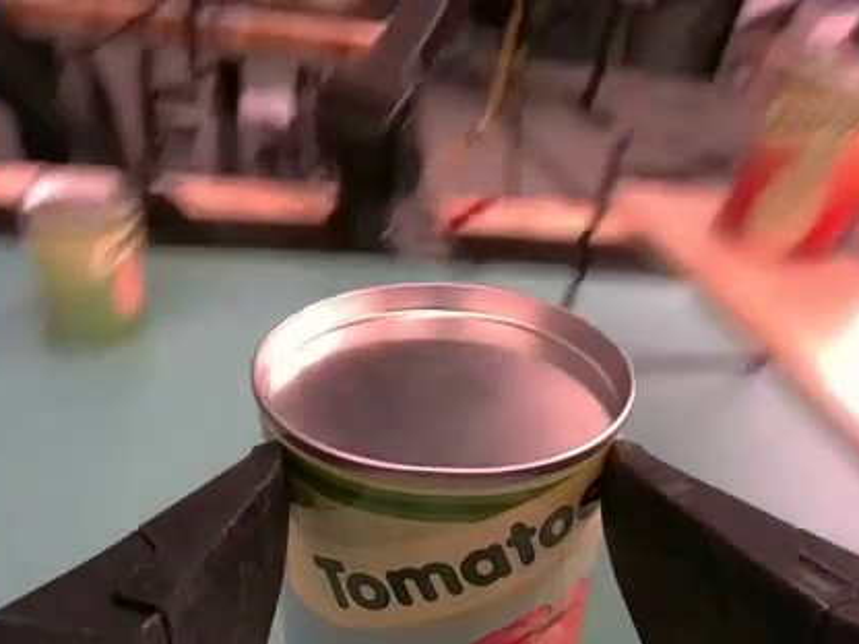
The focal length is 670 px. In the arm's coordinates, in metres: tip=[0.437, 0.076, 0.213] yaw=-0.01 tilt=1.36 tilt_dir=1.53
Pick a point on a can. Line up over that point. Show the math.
Can: at (83, 226)
Going straight down, the gripper lands at: (465, 479)
Error right in the image ≈ -0.194 m
Error up in the image ≈ 0.304 m
Image right, in the arm's axes = (cos(yaw), sin(yaw)) = (cos(-0.01), sin(-0.01)) = (1.000, -0.010)
Image up, in the arm's axes = (-sin(yaw), cos(yaw)) = (0.010, 1.000)
Move = error right * image right + error up * image up = -0.194 * (1.000, -0.010) + 0.304 * (0.010, 1.000) = (-0.191, 0.306) m
Goal = tip + move = (0.437, 0.076) + (-0.191, 0.306) = (0.246, 0.382) m
Length of the move = sqrt((-0.191)^2 + 0.306^2) = 0.361 m
Lined up before moving (within 0.02 m)? 0.361 >= 0.02, so no
